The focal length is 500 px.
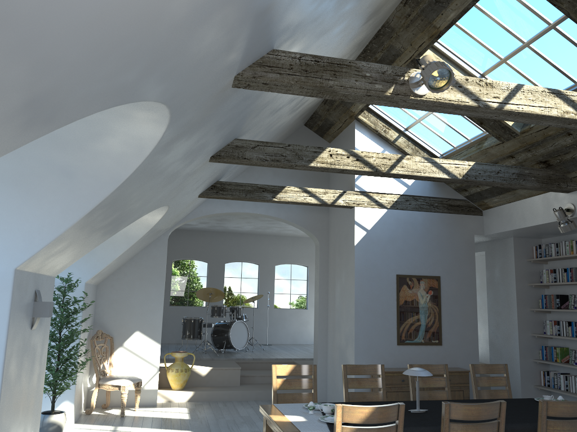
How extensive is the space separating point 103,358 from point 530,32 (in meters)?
6.92

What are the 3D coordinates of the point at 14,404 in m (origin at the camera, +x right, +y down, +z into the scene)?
(-2.07, 1.43, 3.78)

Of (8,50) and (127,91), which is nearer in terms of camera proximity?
(8,50)

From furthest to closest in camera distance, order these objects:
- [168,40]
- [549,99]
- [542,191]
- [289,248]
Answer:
[289,248] > [542,191] > [549,99] > [168,40]

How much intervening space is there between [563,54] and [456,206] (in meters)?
3.31

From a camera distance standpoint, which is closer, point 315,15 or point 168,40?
point 168,40

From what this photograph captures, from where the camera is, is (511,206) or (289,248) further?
(289,248)

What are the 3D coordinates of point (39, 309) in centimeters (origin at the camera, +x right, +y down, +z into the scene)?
(-206, 77, 413)

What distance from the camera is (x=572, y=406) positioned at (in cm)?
346

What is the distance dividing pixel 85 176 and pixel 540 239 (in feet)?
24.3

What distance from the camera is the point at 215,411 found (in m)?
7.42

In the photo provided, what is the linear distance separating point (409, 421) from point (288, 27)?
9.95 ft

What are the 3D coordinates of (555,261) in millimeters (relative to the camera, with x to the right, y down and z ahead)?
(4262, 725, 7982)

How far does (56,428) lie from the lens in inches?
221

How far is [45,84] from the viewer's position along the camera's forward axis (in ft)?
5.77

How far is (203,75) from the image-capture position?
2.86 meters

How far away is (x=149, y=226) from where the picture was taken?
6.60 meters

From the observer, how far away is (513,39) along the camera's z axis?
17.3ft

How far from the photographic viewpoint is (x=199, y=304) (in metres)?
13.2

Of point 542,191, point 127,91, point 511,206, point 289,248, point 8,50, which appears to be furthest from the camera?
point 289,248

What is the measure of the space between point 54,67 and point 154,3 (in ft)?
1.38

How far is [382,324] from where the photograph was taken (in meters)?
7.42

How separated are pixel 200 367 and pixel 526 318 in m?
5.48
